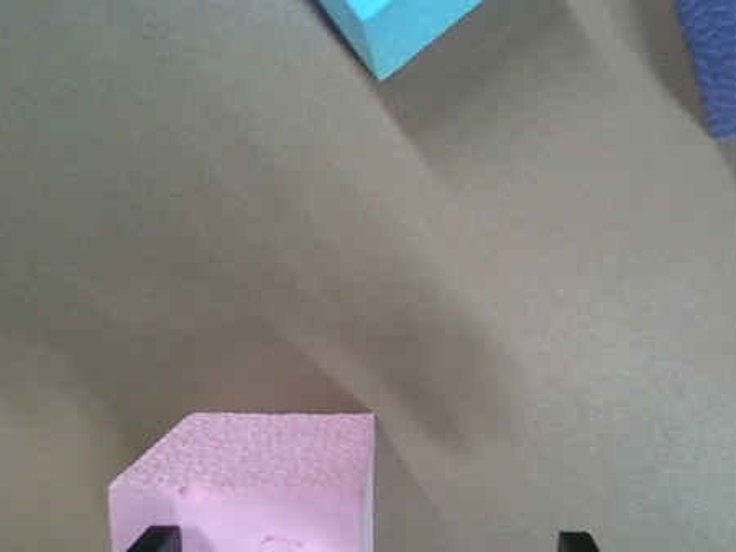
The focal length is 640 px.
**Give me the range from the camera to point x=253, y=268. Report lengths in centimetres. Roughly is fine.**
about 20 cm

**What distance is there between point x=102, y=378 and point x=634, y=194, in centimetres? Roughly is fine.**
about 18 cm

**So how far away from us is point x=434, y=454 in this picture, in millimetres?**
about 201 mm

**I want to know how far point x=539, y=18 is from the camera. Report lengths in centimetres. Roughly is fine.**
about 18 cm

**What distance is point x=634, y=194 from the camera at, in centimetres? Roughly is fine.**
about 19 cm

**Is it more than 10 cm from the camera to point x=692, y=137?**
yes

